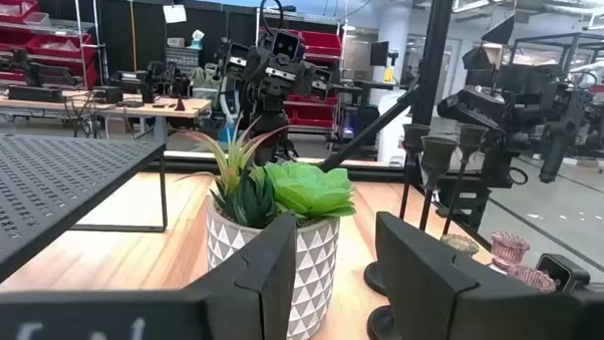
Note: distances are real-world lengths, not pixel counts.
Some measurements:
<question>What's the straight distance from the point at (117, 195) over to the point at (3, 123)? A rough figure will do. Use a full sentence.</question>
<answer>A straight line from the point at (117, 195) to the point at (3, 123) would be 173 inches long.</answer>
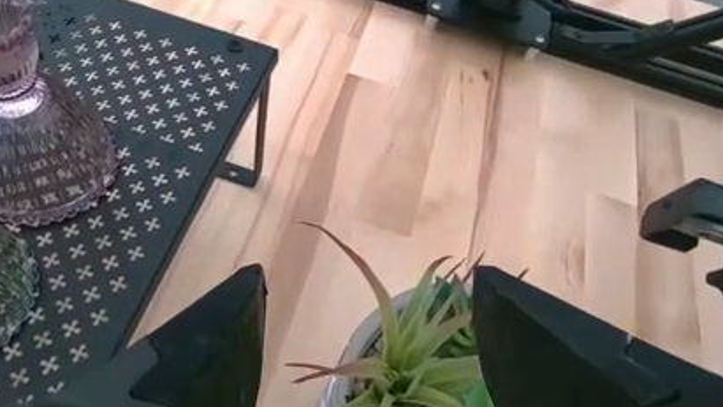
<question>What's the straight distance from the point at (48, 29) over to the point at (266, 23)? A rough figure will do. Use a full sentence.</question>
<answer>A straight line from the point at (48, 29) to the point at (266, 23) would be 10 inches long.</answer>
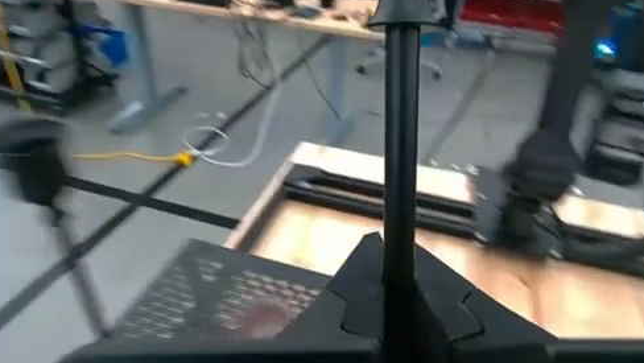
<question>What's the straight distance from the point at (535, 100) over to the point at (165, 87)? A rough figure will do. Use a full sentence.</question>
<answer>A straight line from the point at (535, 100) to the point at (165, 87) would be 110 inches long.</answer>
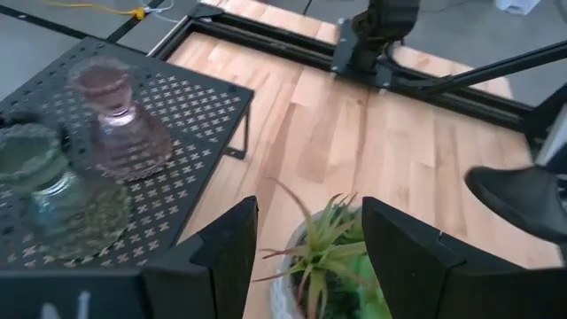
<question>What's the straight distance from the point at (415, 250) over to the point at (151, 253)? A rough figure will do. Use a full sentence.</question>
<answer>A straight line from the point at (415, 250) to the point at (151, 253) would be 8 inches long.</answer>
